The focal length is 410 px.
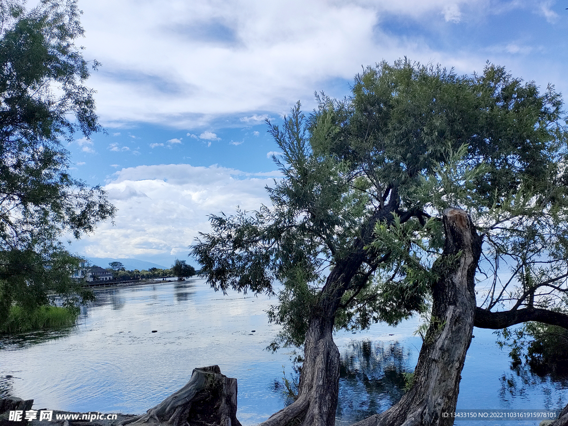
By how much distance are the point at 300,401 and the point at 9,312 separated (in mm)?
13554

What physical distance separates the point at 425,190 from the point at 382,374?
34.3ft

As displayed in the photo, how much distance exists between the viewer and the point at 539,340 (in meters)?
15.0

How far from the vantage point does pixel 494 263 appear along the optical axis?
34.4ft

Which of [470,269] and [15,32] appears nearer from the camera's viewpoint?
[470,269]

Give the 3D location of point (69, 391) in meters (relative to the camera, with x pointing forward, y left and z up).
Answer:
(15.64, 8.14, -6.80)

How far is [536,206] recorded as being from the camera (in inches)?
353

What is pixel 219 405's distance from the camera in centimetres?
646

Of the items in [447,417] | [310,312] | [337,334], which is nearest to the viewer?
[447,417]

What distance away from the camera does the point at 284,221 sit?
9.68 meters

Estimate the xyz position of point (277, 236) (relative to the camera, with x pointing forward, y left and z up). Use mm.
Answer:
(9805, 165, -548)

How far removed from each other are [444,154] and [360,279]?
4071mm

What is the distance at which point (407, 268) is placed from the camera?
23.3ft

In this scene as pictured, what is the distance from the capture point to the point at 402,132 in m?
10.9

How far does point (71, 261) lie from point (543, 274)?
47.3 ft

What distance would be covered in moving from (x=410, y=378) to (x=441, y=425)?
1082 millimetres

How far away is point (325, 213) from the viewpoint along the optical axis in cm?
921

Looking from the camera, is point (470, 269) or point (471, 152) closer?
point (470, 269)

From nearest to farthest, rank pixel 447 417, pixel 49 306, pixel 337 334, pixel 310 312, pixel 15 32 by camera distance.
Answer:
pixel 447 417 → pixel 310 312 → pixel 15 32 → pixel 49 306 → pixel 337 334

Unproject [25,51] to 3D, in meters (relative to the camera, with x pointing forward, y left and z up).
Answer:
(12.69, 7.97, 4.98)

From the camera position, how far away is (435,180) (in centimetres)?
826

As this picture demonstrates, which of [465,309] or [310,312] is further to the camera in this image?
[310,312]

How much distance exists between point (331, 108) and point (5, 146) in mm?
10319
